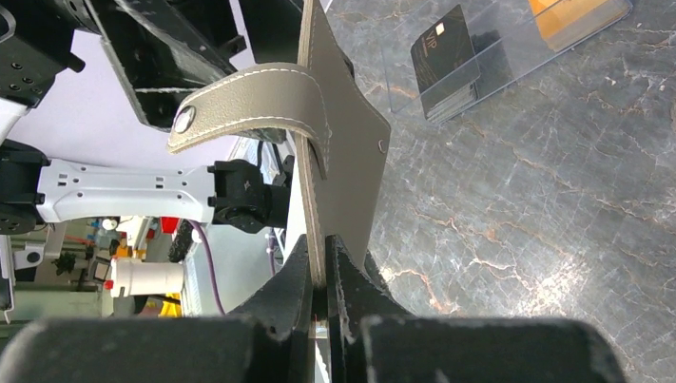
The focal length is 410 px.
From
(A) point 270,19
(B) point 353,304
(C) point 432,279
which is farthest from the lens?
(C) point 432,279

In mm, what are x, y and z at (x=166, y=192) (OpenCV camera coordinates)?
(-209, 1, 495)

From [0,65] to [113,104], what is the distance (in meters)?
0.492

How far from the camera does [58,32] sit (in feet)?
0.884

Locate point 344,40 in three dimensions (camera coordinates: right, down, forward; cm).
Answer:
(1.0, -22.7, 61.8)

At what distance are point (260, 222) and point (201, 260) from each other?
1.542 feet

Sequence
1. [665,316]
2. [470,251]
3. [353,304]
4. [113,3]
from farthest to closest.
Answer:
[470,251] > [665,316] > [113,3] > [353,304]

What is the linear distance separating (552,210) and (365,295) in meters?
0.297

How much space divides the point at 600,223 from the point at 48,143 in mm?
827

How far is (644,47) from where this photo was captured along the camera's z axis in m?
0.301

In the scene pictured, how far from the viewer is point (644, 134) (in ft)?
0.958

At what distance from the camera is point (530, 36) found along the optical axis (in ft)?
1.224

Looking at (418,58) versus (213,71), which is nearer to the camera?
(213,71)

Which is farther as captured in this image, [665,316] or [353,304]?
[665,316]

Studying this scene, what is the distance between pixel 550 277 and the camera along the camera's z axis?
32.7 centimetres

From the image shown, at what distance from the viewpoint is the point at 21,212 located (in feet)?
1.413

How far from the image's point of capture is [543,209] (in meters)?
0.341

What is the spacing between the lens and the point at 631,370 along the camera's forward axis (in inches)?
10.88

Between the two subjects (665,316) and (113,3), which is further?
(665,316)

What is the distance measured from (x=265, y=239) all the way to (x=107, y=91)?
1.233 ft

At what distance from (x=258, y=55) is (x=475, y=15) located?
27.6cm

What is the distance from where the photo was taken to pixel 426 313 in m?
0.418

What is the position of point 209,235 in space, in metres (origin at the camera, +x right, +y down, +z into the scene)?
(-0.296, 0.101, 0.935)
